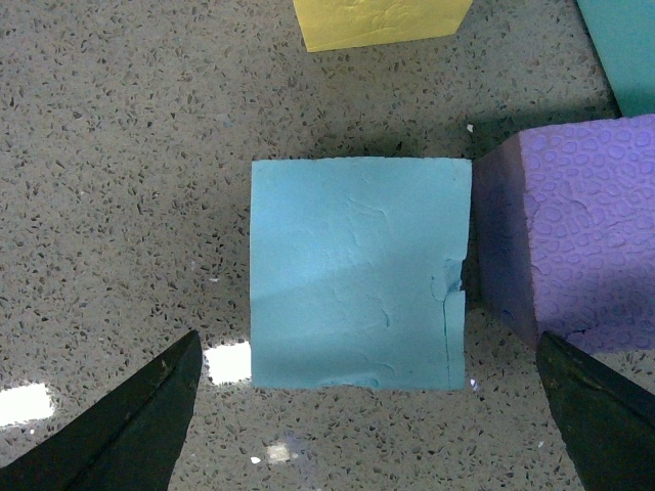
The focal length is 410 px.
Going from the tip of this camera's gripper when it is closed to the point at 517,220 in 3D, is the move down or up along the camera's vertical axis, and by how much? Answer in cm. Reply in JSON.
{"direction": "up", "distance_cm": 3.0}

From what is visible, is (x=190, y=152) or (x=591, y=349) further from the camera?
(x=190, y=152)

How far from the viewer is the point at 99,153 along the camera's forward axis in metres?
0.159

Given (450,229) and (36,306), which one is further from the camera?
(36,306)

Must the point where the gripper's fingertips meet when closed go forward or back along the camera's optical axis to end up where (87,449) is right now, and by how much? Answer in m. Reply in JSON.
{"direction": "back", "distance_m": 0.036}

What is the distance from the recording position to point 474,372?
0.155m

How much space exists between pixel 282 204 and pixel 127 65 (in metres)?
0.105

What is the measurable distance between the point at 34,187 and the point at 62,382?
3.13 inches

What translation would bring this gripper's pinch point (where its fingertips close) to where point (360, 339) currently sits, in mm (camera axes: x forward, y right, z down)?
(1, 0, 0)

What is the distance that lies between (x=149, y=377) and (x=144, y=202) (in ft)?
0.314

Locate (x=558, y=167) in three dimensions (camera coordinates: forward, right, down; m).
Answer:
(0.095, 0.054, -0.020)

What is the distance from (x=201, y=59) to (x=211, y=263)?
0.078 metres

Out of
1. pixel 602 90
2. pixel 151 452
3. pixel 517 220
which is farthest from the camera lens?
pixel 602 90

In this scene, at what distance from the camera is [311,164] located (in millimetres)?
100

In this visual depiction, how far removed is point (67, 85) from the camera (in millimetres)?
158

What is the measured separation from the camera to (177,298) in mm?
160

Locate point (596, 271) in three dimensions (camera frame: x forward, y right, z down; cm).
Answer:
(9.6, 6.4, 0.5)

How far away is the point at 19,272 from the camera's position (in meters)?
0.163

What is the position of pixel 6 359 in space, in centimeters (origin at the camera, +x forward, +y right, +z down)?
(16.6, -13.2, 4.5)

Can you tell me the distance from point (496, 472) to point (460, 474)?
1.4 centimetres

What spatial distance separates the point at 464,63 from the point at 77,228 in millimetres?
162

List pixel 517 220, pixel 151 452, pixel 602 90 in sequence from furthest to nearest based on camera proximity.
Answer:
pixel 602 90
pixel 517 220
pixel 151 452

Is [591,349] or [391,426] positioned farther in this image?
[391,426]

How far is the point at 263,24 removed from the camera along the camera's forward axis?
0.152 meters

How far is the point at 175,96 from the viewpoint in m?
0.156

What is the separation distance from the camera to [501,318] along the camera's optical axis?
5.18 inches

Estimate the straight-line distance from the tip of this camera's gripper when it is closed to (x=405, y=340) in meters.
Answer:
0.011
